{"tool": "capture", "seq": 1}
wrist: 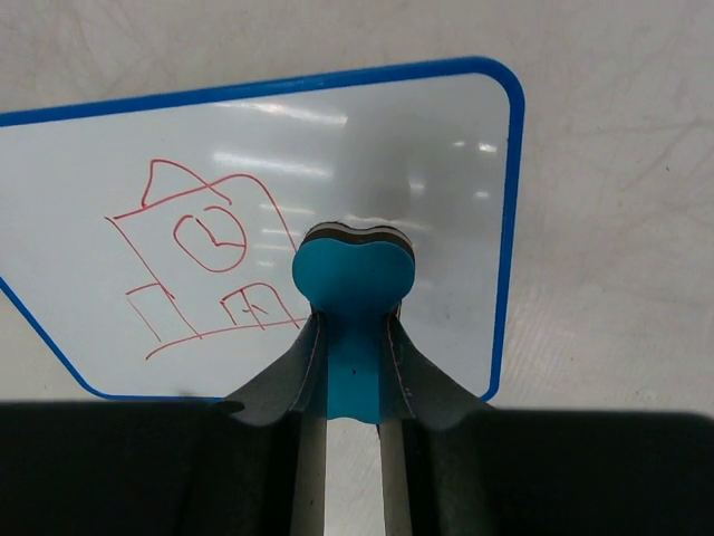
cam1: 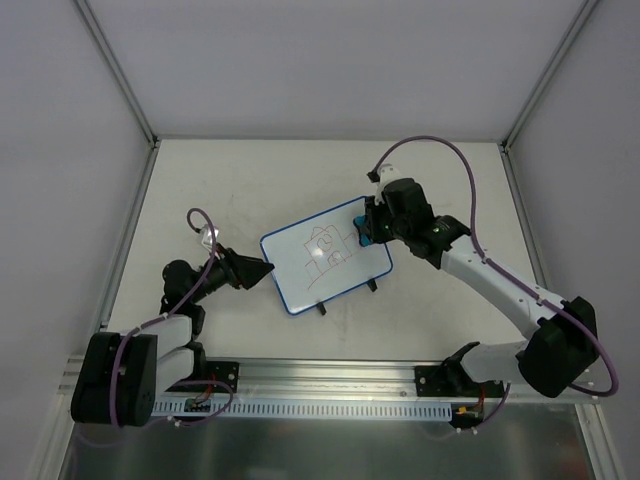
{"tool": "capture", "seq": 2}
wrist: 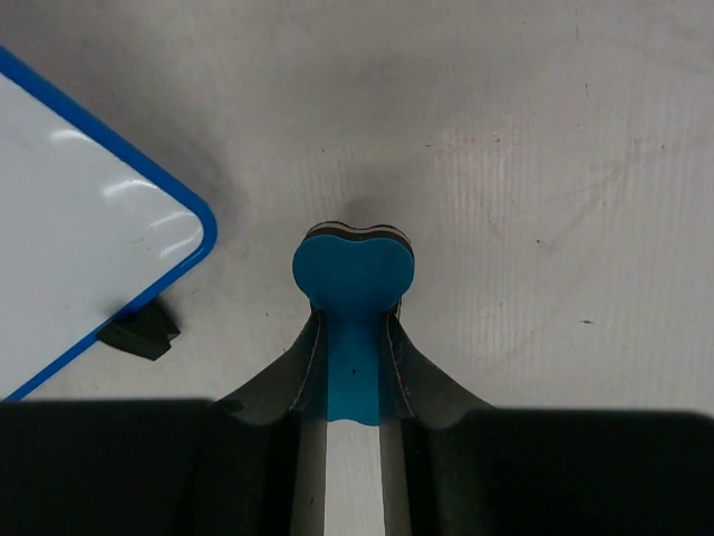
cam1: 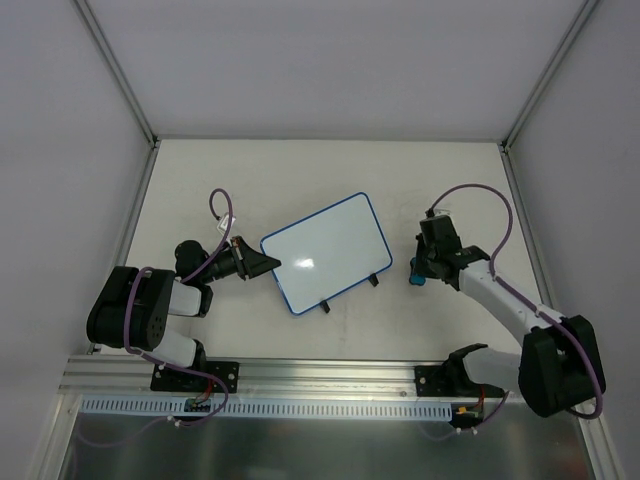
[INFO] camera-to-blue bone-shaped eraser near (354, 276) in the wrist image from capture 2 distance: 5.6 inches
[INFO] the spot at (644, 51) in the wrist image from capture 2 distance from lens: 6.8 inches
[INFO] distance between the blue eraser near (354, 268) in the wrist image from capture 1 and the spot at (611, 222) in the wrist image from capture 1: 9.3 inches
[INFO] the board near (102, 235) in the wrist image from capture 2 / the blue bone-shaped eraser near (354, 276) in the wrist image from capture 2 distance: 4.0 inches
